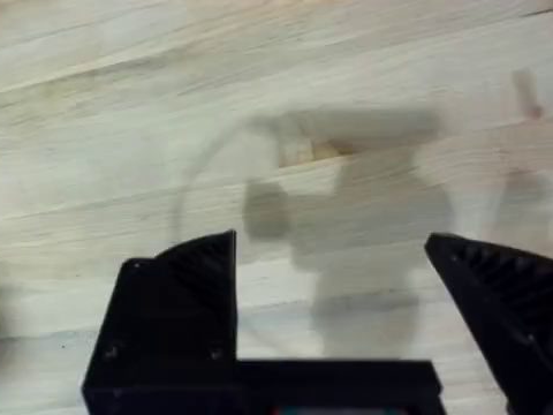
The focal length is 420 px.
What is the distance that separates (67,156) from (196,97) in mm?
159

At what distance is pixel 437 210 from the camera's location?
16.30 inches

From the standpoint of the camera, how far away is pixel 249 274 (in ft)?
1.432

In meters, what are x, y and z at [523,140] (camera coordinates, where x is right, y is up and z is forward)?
(0.222, 0.061, 0.402)

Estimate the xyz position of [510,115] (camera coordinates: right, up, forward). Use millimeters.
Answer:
(211, 83, 401)

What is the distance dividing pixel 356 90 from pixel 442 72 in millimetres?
78

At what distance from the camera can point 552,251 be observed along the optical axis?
409 mm

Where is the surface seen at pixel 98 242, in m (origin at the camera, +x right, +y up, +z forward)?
(-0.197, -0.039, 0.449)

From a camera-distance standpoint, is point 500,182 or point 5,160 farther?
point 5,160

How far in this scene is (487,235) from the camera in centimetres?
41.2

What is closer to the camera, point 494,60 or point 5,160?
point 494,60

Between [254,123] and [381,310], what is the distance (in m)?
0.226

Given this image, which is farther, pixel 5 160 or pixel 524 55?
pixel 5 160

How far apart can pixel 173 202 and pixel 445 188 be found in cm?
26.9

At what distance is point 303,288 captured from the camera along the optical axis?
0.433 metres

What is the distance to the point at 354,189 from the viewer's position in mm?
419

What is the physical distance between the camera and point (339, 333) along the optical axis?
434mm

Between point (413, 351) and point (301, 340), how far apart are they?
0.110 meters

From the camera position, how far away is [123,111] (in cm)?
43.2

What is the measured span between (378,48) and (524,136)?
154mm

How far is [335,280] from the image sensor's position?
42.9cm
